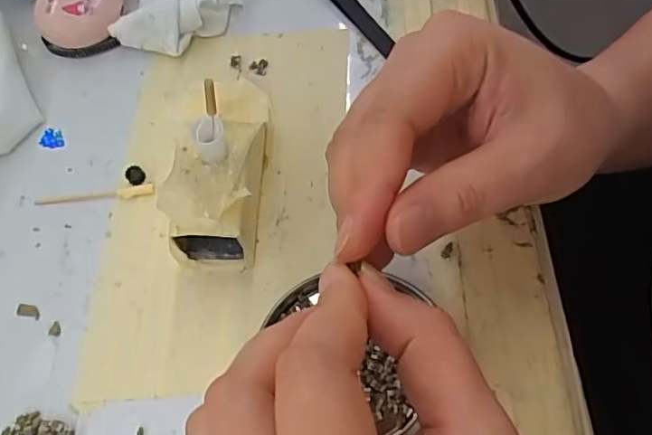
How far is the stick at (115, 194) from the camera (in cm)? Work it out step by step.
Opposite edges: (36, 204), (155, 187)
True size: about 5.8 cm
Apparent size = sqrt((155 - 36)^2 + (204 - 187)^2) = 120 px
Focal length: about 570 px
Depth = focal length * true size / apparent size = 570 * 5.8 / 120 = 27.6 cm
